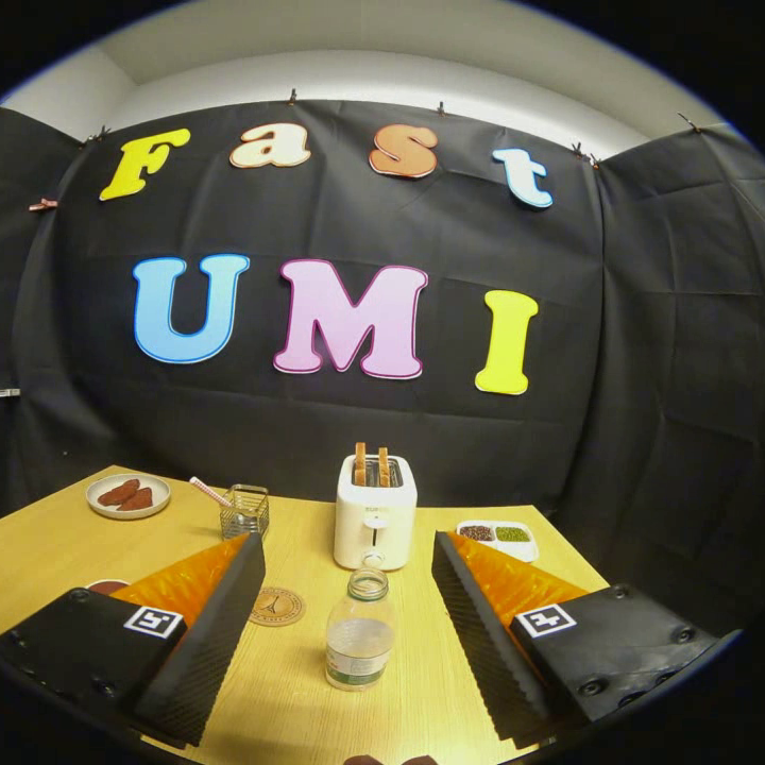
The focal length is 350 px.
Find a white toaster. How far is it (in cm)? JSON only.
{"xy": [374, 508], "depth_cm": 47.3}
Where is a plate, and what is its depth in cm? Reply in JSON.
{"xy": [111, 481], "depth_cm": 65.5}
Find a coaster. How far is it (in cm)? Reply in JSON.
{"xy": [281, 607], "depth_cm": 38.7}
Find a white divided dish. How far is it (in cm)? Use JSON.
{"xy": [521, 550], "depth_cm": 52.4}
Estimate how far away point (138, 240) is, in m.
0.745
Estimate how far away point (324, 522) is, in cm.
68.2
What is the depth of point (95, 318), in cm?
76.4
